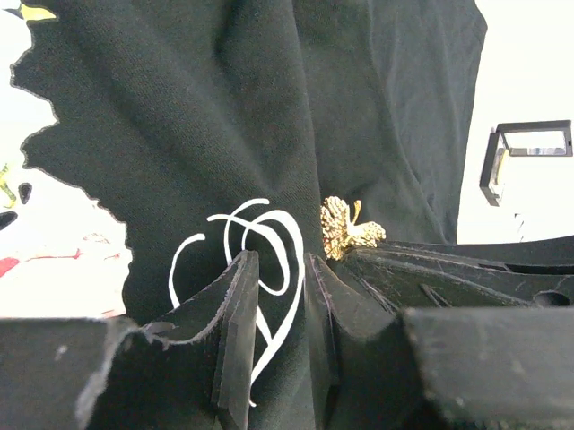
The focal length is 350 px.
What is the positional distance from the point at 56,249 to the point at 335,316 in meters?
0.08

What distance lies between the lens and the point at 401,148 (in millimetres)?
237

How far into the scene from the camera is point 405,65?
236mm

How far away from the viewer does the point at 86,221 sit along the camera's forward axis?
0.332 ft

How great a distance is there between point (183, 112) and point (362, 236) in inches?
3.74

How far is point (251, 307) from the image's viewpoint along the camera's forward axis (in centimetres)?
11.9

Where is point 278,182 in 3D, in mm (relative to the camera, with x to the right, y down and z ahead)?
(-4, -15, 150)

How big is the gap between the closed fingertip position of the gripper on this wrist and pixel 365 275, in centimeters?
4.0

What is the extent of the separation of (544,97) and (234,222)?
0.55 m

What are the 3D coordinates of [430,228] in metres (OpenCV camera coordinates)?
(0.114, 0.010, 0.281)

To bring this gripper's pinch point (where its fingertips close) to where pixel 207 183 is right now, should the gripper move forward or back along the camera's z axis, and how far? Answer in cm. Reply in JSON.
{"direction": "back", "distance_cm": 2.3}

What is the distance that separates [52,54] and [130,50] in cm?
2.0

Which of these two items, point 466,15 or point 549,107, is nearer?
point 466,15

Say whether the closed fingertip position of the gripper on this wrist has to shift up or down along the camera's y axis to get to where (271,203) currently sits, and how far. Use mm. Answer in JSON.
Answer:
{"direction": "up", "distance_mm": 24}

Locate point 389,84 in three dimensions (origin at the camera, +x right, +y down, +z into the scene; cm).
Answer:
(6.4, -8.3, 22.1)

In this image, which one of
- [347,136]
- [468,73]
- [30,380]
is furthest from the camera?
[468,73]

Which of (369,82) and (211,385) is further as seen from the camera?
(369,82)

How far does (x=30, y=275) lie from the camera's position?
9.3 cm

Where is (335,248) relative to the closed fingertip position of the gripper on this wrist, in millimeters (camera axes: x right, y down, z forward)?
(26, -3, 15)

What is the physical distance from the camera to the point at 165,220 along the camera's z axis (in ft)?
0.39

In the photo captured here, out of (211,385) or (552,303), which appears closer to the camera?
(211,385)

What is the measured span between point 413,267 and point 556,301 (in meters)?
0.05

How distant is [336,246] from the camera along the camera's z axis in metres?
0.16

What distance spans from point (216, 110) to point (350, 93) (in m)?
0.09

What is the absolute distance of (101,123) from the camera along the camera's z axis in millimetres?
100

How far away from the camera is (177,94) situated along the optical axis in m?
0.11

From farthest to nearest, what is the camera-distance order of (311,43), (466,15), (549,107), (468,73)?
(549,107) → (468,73) → (466,15) → (311,43)
